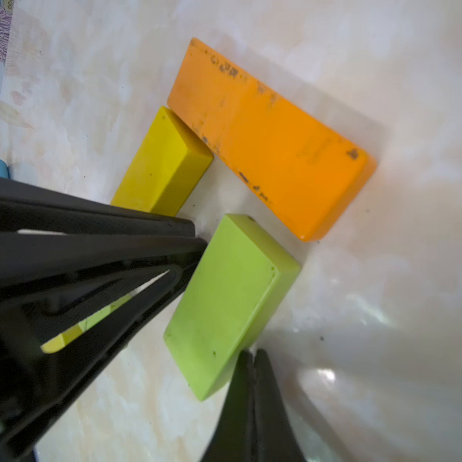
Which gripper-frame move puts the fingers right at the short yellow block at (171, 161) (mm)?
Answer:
Left: 38 mm / up: 61 mm / forward: 47 mm
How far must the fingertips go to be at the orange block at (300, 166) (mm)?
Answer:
70 mm
